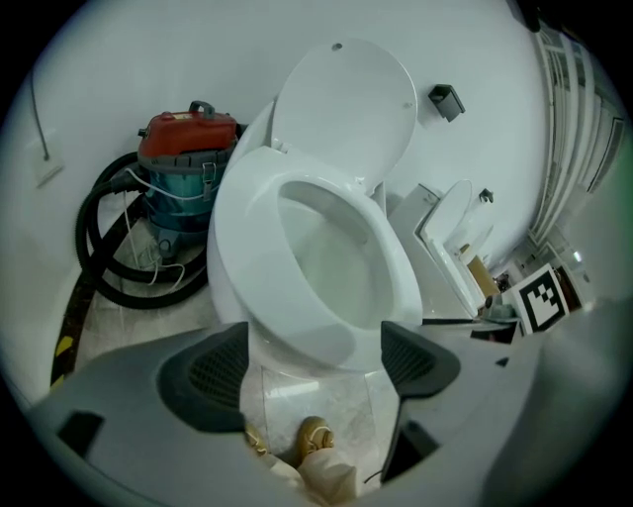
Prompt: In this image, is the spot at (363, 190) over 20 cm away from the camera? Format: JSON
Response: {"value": true}

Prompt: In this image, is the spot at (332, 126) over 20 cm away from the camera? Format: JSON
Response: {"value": true}

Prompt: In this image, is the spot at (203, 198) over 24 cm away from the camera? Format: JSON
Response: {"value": true}

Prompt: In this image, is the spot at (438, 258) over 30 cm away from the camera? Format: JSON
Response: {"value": true}

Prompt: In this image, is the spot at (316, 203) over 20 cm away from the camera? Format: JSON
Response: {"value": true}

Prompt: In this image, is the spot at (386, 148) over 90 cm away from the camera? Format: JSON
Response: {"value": false}

